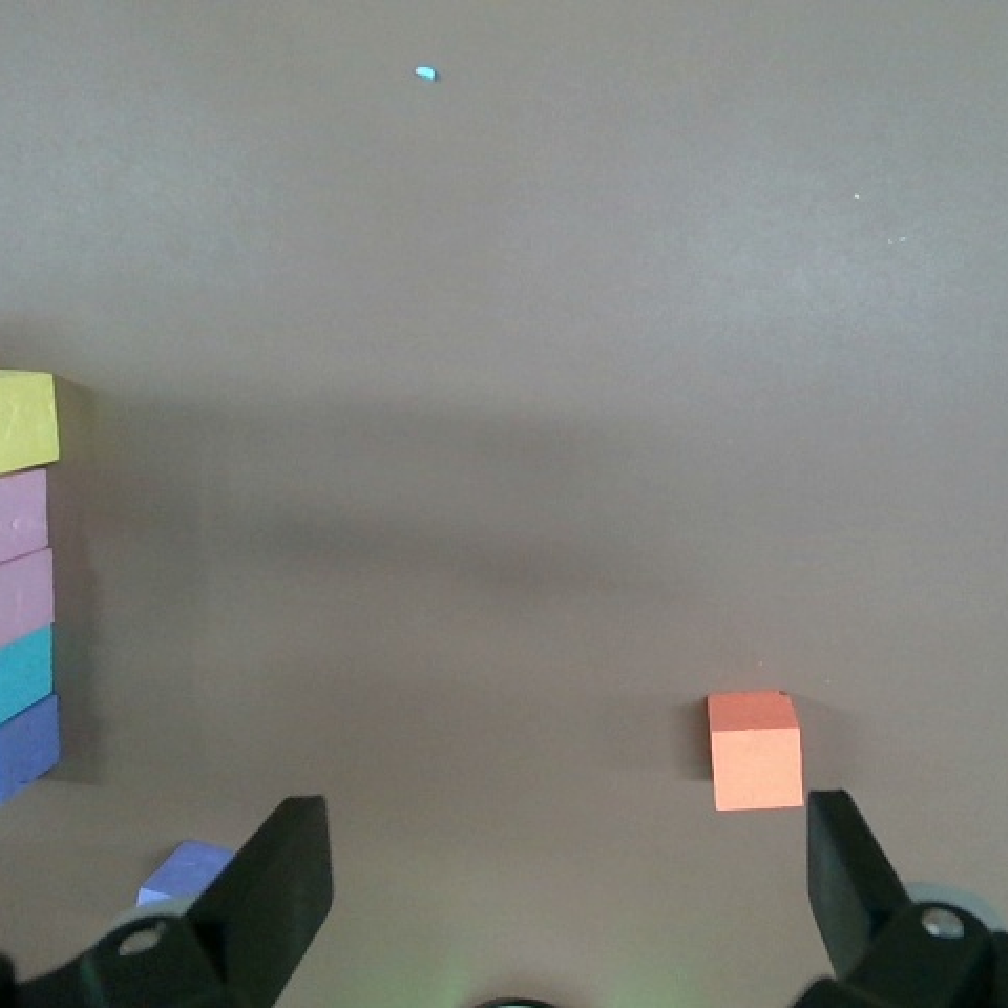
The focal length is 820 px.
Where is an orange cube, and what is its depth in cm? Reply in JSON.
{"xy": [757, 733], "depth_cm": 54.9}
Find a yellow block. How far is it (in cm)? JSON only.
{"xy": [1, 410], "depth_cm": 53.9}
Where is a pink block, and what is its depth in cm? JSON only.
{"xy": [1, 603], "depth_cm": 56.5}
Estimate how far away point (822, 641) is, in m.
0.590
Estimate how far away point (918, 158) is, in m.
0.515
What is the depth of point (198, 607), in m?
0.609
